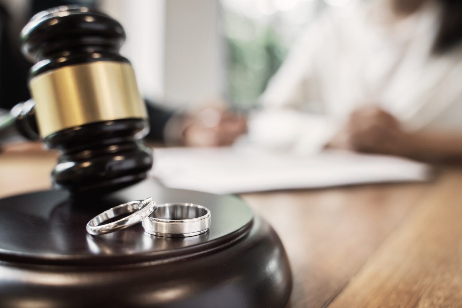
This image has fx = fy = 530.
Weighing the dark wooden gavel at (84, 101) against the silver wedding ring at (178, 220) for camera distance, the nearer is the silver wedding ring.
In this photo, of the point at (208, 241) and the gold band on gavel at (85, 95), the more distant one is the gold band on gavel at (85, 95).
Measured from the camera, the point at (72, 175) is 22 cm away.
The point at (70, 259) sits 16 cm from the camera.
Going straight from the silver wedding ring at (178, 220) to the dark wooden gavel at (84, 101) covers 7 cm.
The range from the camera to the point at (114, 115) is 22 cm.
Taking depth into account, the point at (208, 241) and the point at (114, 115) are 8 cm apart.
